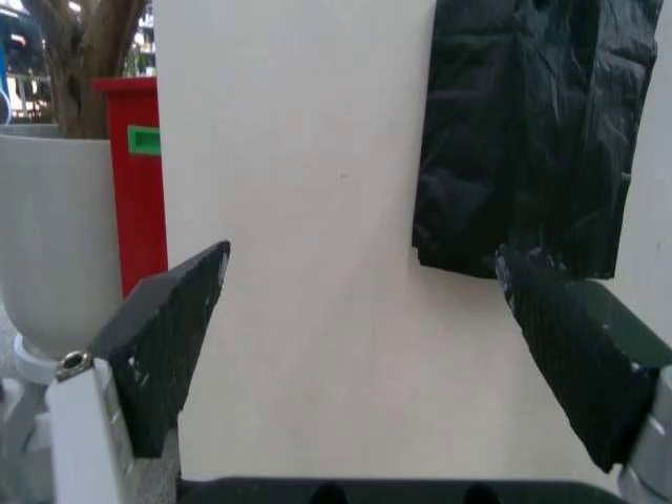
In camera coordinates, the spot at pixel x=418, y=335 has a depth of 556 millimetres.
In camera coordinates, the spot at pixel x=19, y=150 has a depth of 669 millimetres.
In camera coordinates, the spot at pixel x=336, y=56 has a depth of 474 millimetres.
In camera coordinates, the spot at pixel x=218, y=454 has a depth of 606 millimetres.
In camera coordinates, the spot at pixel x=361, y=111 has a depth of 489 millimetres.
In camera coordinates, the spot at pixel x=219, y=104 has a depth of 492 millimetres.
